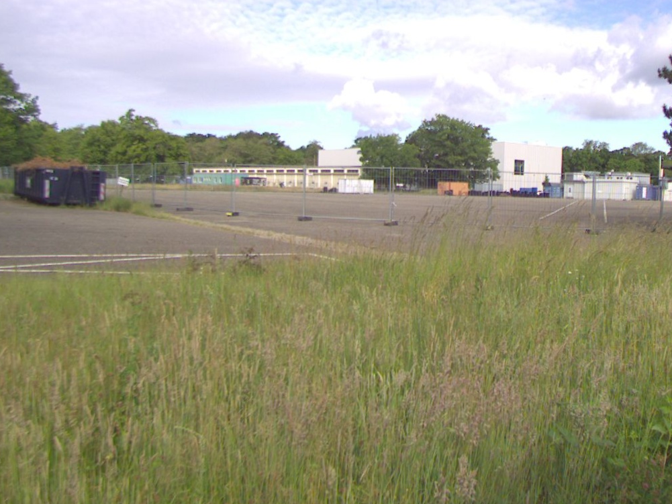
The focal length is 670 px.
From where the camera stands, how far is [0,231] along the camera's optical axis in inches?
590

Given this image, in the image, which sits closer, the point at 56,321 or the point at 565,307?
the point at 56,321

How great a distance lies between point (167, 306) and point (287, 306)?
3.37 feet

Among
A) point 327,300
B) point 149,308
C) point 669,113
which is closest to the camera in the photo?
point 149,308

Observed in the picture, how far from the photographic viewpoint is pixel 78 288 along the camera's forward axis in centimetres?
612

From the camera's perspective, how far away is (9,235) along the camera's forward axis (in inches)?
554

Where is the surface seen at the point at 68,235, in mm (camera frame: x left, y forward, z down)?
(5476, 14792, -366)

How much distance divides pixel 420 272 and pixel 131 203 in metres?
26.3

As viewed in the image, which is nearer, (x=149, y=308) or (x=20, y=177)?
(x=149, y=308)

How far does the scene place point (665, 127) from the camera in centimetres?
2536

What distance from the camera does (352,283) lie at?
6.49 metres

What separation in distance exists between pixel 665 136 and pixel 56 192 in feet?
83.6

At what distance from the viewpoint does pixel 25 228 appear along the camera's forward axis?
54.2 feet

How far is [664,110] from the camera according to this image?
1067 inches

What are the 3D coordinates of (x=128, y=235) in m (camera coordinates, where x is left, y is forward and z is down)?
(4.55, 15.64, -0.39)

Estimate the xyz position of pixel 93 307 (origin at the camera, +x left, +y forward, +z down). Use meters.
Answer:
(1.82, 5.43, 0.39)

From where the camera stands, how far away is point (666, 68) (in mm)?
25227

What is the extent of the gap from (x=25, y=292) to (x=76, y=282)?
74 cm

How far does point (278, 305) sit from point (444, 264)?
1.77 metres

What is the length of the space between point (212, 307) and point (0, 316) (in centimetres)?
147

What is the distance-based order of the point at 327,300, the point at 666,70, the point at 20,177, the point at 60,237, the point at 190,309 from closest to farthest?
the point at 190,309 < the point at 327,300 < the point at 60,237 < the point at 666,70 < the point at 20,177

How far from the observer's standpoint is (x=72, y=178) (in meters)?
30.0

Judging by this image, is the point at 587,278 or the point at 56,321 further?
the point at 587,278
